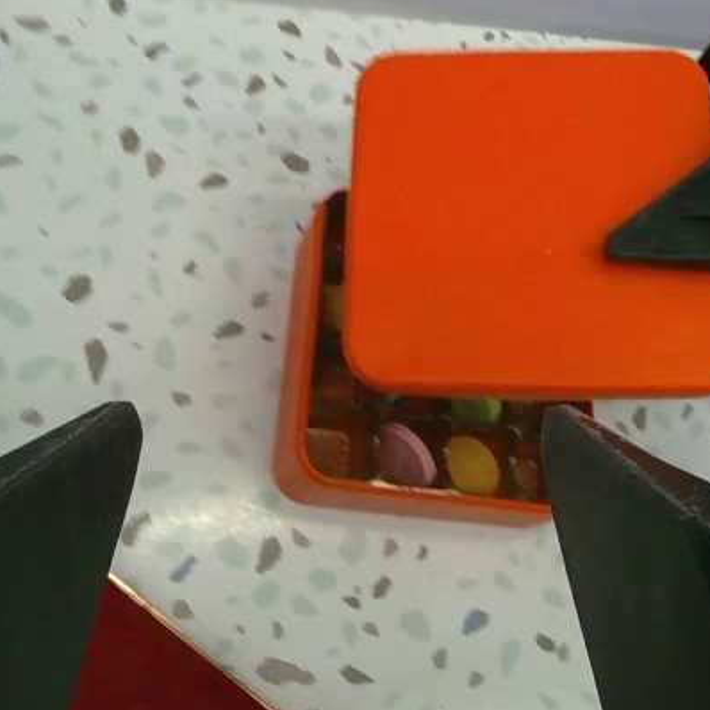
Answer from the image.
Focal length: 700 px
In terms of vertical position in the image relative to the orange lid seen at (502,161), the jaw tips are further down.
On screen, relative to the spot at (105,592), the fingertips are higher.
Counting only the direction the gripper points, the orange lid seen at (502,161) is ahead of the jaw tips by 199 millimeters.
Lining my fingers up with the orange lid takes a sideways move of 71 millimeters right.
